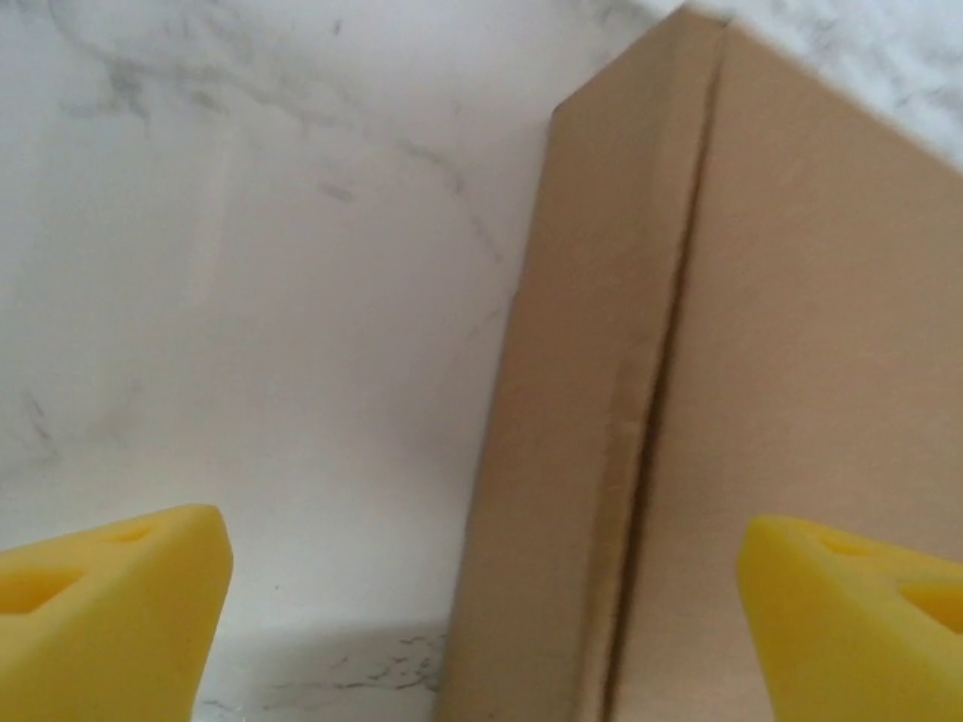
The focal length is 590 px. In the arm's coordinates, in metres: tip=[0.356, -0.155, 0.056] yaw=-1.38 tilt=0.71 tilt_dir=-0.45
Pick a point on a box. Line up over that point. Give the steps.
Box: at (733, 337)
Where the gripper would land: (398, 493)
Offset right in the image ≈ 0.047 m
Offset up in the image ≈ 0.035 m
Image right, in the arm's axes = (cos(yaw), sin(yaw)) = (cos(-1.38), sin(-1.38)) = (0.190, -0.982)
Image up, in the arm's axes = (-sin(yaw), cos(yaw)) = (0.982, 0.190)
Move = offset right * image right + offset up * image up = 0.047 * (0.190, -0.982) + 0.035 * (0.982, 0.190) = (0.043, -0.040) m
New position = tip + move = (0.356, -0.155) + (0.043, -0.040) = (0.399, -0.195) m
Length of the move = sqrt(0.043^2 + (-0.040)^2) = 0.059 m
Lined up before the move (within 0.02 m)? 0.059 >= 0.02, so no
